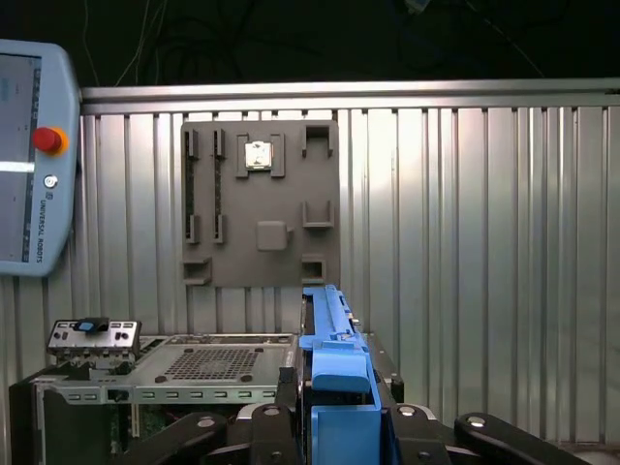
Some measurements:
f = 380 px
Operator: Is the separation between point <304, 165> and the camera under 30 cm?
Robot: no
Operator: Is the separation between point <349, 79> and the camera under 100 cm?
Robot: no
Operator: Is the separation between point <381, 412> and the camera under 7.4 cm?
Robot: no
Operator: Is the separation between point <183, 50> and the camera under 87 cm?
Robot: no
